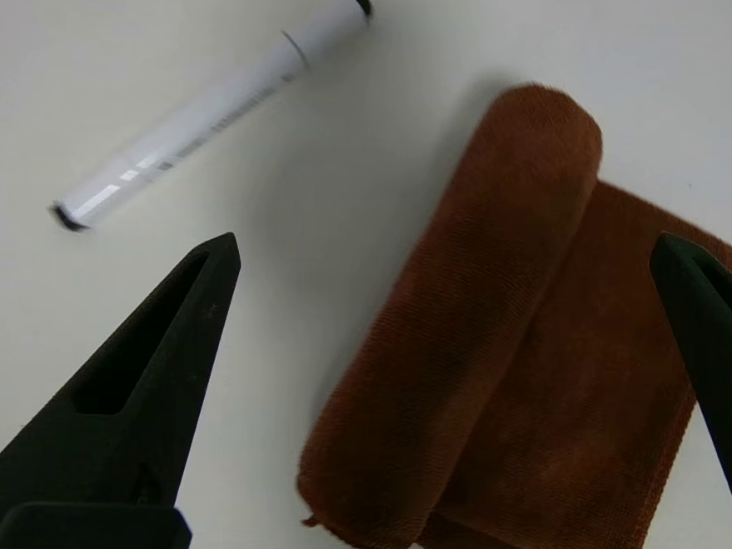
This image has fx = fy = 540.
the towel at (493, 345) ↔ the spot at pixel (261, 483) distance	10 cm
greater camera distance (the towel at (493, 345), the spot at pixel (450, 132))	the spot at pixel (450, 132)
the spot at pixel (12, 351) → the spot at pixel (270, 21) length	17 cm
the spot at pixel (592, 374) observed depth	19 cm
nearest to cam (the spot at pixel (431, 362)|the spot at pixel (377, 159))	the spot at pixel (431, 362)
